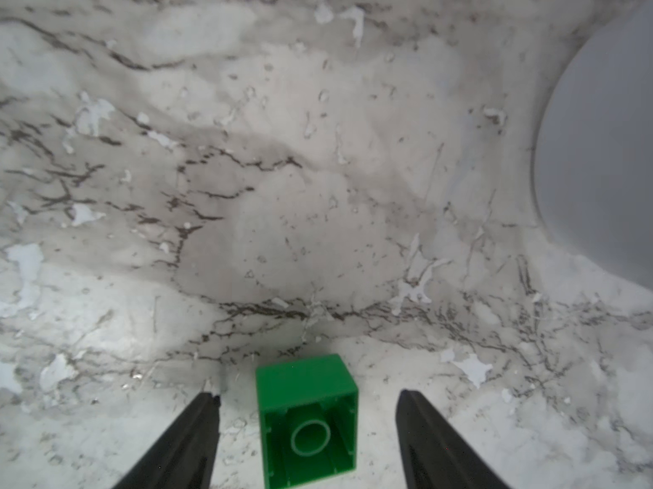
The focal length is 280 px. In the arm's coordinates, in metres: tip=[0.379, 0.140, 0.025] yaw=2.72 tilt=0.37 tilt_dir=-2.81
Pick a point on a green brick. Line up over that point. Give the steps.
Green brick: pixel (306, 391)
Where the gripper would land: (303, 411)
Error right in the picture ≈ 0.000 m
Error up in the picture ≈ 0.010 m
Picture right, in the arm's axes = (cos(yaw), sin(yaw)) = (cos(2.72), sin(2.72)) = (-0.912, 0.409)
Picture up, in the arm's axes = (-sin(yaw), cos(yaw)) = (-0.409, -0.912)
Move = error right × picture right + error up × picture up = 0.000 × (-0.912, 0.409) + 0.010 × (-0.409, -0.912) = (-0.004, -0.009) m
Target = tip + move = (0.379, 0.140) + (-0.004, -0.009) = (0.375, 0.131) m
Length of the move = √((-0.004)² + (-0.009)²) = 0.010 m
Lined up already (within 0.02 m)? 0.010 < 0.02, so yes
